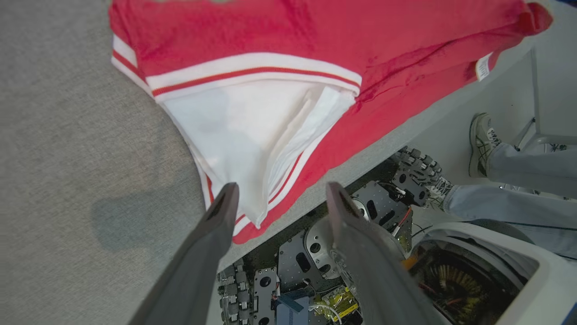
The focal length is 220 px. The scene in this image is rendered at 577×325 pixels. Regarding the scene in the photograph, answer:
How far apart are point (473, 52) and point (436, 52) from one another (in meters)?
0.059

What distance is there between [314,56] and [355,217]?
14.3 centimetres

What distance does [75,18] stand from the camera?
4.97 inches

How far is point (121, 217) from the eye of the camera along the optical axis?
165mm

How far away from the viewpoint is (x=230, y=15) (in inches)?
5.95

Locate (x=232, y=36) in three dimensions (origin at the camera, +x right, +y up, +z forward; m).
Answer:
(-0.040, 0.096, 0.154)

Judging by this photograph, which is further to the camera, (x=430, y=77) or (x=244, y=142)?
(x=430, y=77)

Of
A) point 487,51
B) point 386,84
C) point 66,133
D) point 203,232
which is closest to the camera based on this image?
point 203,232

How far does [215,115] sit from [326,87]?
0.087 metres

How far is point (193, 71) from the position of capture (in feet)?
0.486

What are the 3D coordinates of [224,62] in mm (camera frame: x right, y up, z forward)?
(-45, 78, 154)

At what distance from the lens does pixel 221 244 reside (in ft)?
0.265

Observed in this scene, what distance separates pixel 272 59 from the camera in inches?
6.46

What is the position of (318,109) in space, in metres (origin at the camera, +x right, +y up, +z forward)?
(0.024, 0.050, 0.171)

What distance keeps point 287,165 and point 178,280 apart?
5.57 inches

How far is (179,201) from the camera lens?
182 millimetres

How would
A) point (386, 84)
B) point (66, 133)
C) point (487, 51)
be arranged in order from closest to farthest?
point (66, 133) → point (386, 84) → point (487, 51)

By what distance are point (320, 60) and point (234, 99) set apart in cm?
7.6

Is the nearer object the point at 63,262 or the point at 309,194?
the point at 63,262

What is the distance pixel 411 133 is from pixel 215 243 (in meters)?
0.286

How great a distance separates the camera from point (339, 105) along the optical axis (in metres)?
0.179

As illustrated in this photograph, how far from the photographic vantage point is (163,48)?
140 mm

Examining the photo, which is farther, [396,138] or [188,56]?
[396,138]
